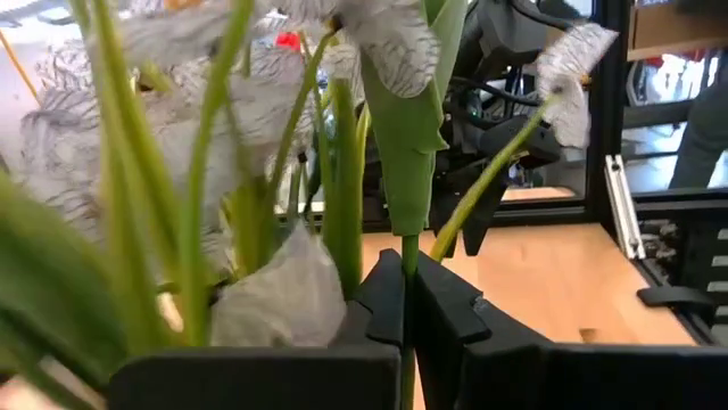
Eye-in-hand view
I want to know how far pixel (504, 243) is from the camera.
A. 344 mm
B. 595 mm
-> B
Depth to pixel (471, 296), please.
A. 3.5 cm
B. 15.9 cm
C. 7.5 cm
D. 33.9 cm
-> C
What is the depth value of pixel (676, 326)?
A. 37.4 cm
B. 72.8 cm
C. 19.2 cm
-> A
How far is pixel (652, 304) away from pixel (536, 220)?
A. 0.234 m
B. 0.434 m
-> A
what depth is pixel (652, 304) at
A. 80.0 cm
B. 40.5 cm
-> B
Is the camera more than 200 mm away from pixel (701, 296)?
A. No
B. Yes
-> B
